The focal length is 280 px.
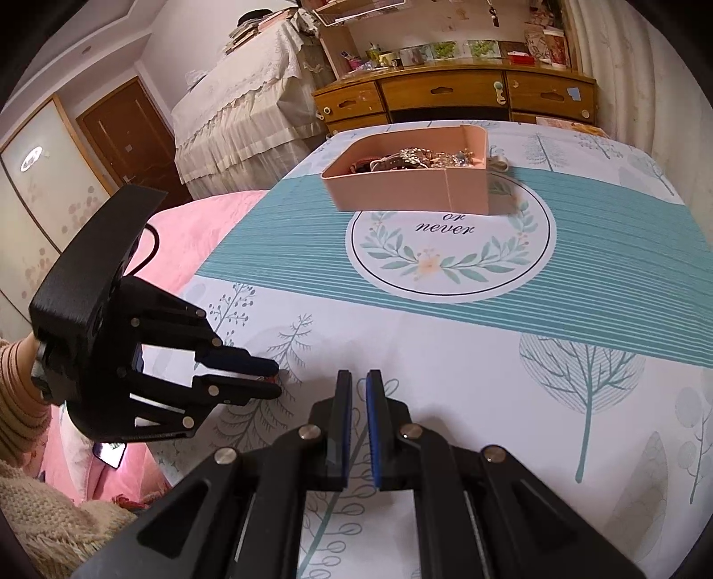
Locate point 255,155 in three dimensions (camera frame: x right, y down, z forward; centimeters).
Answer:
(-58.5, -86.8, 130.7)

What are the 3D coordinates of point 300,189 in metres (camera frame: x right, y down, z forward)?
(-0.088, -0.179, 0.384)

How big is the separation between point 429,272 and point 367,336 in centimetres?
7.0

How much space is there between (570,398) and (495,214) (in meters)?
0.175

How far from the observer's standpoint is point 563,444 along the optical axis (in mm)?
102

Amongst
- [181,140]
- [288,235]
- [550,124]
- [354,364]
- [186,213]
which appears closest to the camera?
[354,364]

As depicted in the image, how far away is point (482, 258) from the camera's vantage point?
0.641ft

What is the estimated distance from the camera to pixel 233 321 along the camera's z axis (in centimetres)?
25.0

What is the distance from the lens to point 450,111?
0.800m

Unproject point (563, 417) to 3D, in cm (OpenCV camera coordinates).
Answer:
(11.5, 6.2, 11.0)

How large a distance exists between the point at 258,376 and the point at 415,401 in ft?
0.389

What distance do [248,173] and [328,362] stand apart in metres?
1.629

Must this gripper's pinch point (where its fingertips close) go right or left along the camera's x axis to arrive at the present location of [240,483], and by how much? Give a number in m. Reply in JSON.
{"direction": "left", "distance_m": 0.034}

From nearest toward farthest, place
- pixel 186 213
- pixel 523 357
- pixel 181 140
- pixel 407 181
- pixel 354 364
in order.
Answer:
pixel 523 357, pixel 354 364, pixel 407 181, pixel 186 213, pixel 181 140

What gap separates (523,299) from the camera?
0.534 ft

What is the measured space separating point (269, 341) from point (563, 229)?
0.903ft

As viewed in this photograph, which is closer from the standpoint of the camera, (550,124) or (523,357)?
(523,357)

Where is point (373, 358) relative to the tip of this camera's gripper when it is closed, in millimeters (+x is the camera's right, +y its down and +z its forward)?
(9, -2, 48)

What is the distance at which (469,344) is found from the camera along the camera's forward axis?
0.525ft

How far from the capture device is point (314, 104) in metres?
1.049

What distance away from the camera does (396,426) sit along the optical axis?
0.278 feet

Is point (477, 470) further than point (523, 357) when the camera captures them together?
No

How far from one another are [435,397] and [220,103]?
1.905 m

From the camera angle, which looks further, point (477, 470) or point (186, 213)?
point (186, 213)

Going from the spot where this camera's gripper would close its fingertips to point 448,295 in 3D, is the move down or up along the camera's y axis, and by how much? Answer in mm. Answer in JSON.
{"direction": "up", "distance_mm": 45}

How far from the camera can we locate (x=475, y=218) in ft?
0.735

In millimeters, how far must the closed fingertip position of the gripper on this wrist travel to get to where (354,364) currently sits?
50
